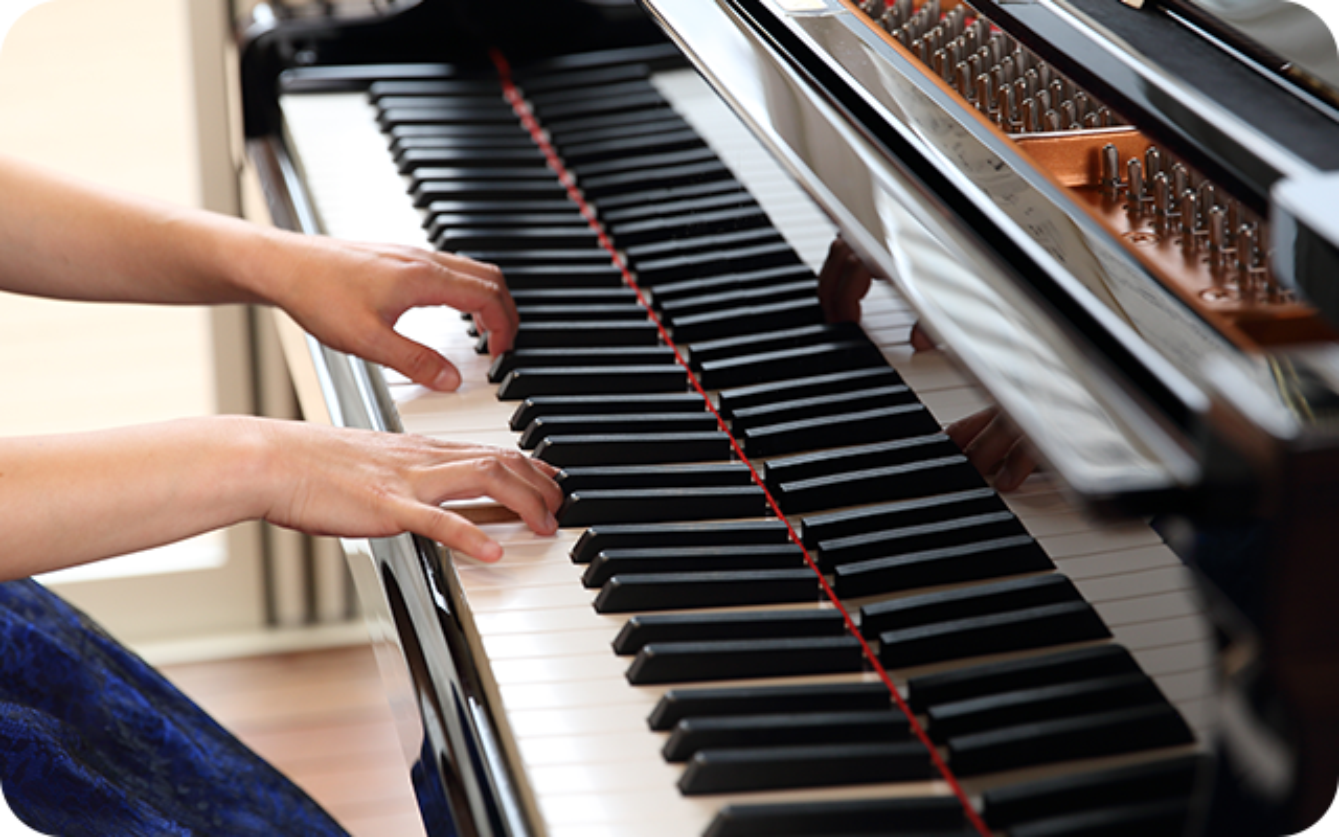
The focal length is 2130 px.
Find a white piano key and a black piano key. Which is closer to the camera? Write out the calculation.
White piano key: pixel (549, 643), depth ≈ 84.0 cm
Black piano key: pixel (804, 766), depth ≈ 76.3 cm
Comparison: 76.3 < 84.0
Closer to the camera: black piano key
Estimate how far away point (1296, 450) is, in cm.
63.1
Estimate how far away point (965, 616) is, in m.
0.80
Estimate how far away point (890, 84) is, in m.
0.93
